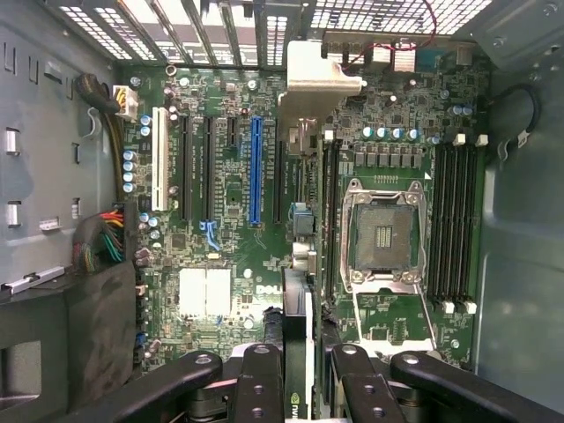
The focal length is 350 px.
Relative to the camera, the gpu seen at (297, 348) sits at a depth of 126mm.
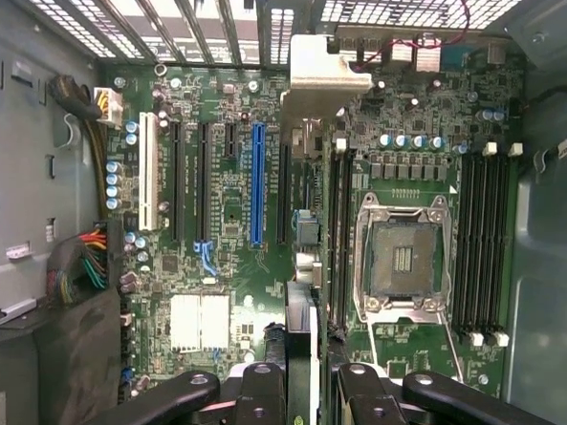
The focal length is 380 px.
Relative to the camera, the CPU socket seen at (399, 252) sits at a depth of 296mm.
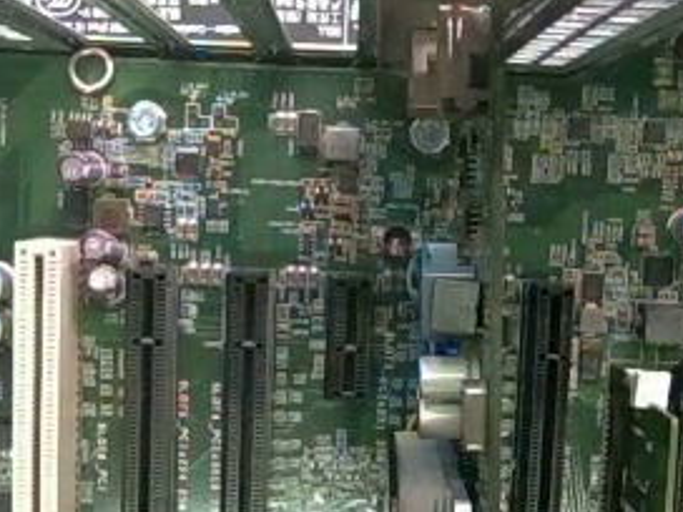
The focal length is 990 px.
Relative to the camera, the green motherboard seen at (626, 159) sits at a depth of 205mm.
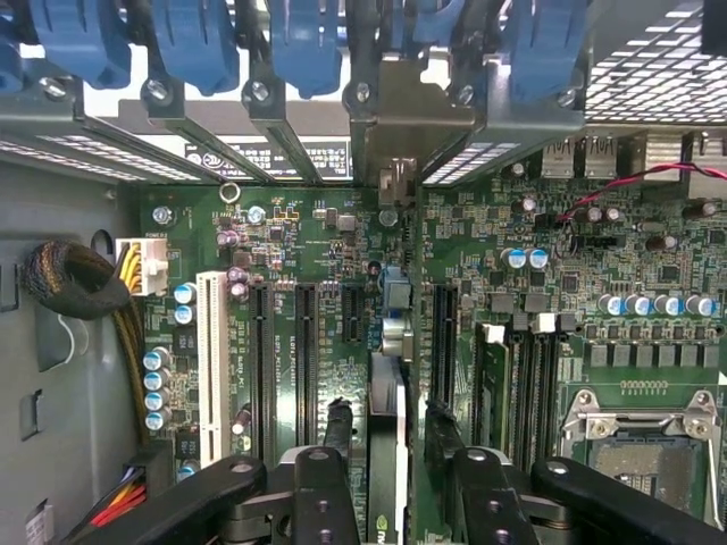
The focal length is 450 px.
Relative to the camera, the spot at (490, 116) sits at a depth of 90mm.
